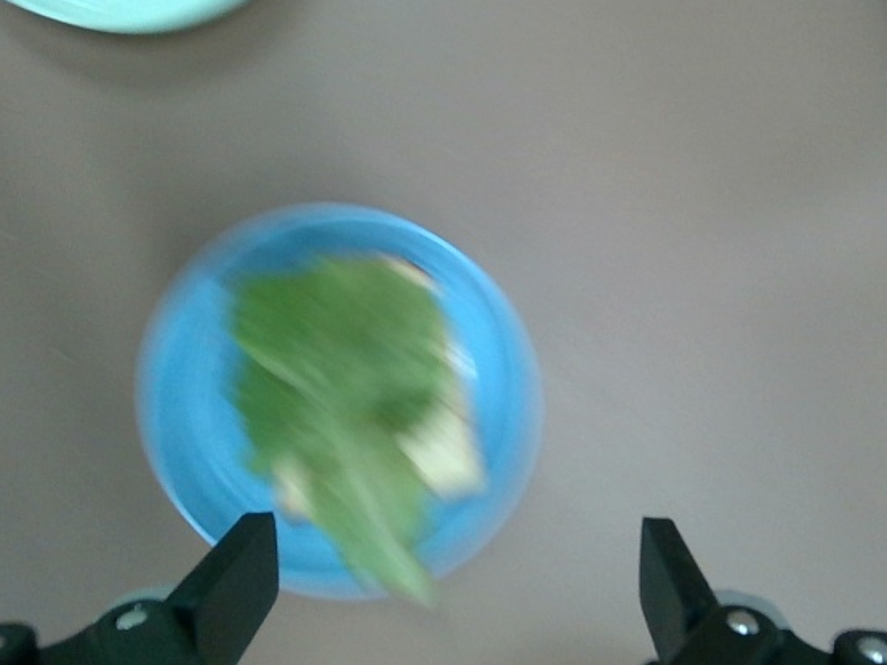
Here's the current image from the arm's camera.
viewer distance to the blue plate located at [197, 444] = 33 cm
the blue plate located at [197, 444] left or right of hand = left
